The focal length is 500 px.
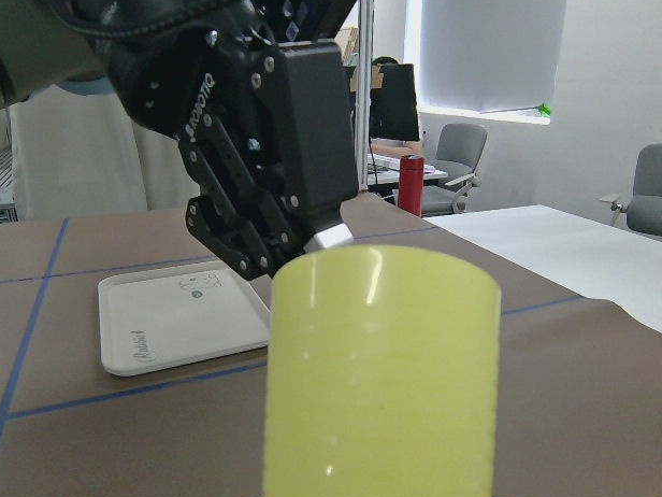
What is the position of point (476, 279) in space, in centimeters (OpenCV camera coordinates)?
(4.0, 0.8, 13.6)

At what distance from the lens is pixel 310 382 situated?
0.13m

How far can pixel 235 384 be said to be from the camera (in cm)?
56.1

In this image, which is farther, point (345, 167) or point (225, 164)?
point (225, 164)

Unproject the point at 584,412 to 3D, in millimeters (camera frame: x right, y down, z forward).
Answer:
(263, 170, 516)

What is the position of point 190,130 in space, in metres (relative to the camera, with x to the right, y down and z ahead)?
(-0.080, -0.067, 0.283)

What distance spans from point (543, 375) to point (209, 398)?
380 mm

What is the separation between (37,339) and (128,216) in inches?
23.61

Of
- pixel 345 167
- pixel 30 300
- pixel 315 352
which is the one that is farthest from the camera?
pixel 30 300

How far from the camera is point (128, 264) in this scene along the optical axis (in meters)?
0.91

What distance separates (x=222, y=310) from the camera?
734 mm

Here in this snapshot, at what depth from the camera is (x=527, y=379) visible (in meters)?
0.57

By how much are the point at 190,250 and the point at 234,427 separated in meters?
0.55

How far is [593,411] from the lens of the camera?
1.698ft

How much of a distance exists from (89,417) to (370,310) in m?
0.48

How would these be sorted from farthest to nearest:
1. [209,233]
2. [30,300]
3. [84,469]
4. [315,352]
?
[30,300], [84,469], [209,233], [315,352]

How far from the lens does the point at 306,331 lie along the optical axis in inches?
5.14

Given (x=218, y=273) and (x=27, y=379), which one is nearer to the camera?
(x=27, y=379)

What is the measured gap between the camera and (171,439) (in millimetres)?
475

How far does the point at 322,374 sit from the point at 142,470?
1.280ft

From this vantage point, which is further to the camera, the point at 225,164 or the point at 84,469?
the point at 84,469

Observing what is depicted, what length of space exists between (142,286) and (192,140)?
592 mm

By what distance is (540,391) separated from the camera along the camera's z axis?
55.0 cm
